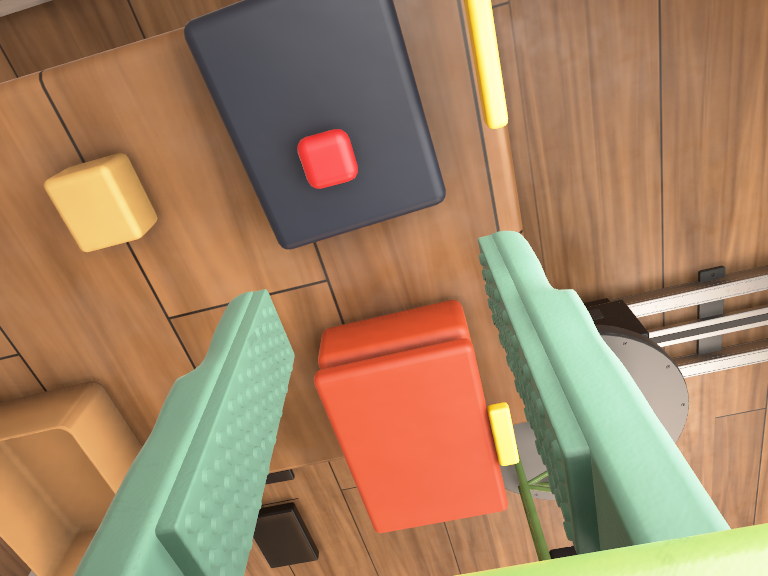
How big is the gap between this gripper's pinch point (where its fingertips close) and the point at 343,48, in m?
0.211

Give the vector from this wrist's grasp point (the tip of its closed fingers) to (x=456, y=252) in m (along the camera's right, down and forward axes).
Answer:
(0.058, -0.027, 0.278)

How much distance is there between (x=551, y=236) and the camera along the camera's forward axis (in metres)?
1.268

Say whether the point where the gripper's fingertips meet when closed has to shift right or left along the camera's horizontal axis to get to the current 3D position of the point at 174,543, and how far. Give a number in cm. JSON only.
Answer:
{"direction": "left", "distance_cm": 2.9}

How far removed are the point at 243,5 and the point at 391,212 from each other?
0.146 metres

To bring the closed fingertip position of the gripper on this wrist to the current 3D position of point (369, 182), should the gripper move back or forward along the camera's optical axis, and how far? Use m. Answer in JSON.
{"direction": "forward", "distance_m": 0.199}

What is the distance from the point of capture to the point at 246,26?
301 mm

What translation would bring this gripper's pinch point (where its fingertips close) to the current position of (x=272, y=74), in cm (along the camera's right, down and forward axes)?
(-6.4, -12.3, 16.7)

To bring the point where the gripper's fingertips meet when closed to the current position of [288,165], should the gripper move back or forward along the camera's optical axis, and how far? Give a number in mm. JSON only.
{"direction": "forward", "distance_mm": 193}

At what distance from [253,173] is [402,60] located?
0.376 feet

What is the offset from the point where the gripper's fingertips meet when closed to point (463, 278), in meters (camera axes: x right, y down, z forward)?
(0.065, -0.006, 0.289)

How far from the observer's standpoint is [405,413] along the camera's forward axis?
407mm

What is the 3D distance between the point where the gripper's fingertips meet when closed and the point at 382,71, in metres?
0.208

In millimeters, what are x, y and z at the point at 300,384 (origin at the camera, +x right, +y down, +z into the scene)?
(-75, 87, 486)

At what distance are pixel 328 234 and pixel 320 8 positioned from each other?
135 millimetres

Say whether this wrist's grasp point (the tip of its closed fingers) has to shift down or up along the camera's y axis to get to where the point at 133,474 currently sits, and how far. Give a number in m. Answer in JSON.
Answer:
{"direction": "down", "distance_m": 0.031}

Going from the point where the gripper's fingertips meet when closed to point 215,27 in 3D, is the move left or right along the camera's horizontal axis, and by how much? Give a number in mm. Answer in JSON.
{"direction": "left", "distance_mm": 93}

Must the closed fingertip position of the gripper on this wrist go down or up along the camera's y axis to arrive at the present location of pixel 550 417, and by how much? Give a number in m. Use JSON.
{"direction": "down", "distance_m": 0.019}

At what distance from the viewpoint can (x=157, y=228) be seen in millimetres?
412

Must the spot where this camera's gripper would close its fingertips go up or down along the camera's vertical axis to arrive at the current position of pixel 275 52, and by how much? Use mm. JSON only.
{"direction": "up", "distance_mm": 133}
